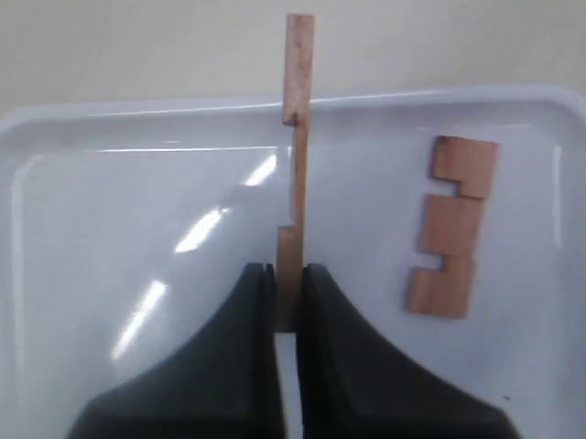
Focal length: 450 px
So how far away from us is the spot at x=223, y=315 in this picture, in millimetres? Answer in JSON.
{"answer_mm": 89}

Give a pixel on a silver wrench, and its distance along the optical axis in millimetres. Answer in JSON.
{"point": null, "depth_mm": null}

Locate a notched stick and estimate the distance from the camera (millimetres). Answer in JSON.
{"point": [450, 230], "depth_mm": 190}

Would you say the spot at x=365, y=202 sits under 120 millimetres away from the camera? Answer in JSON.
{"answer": false}

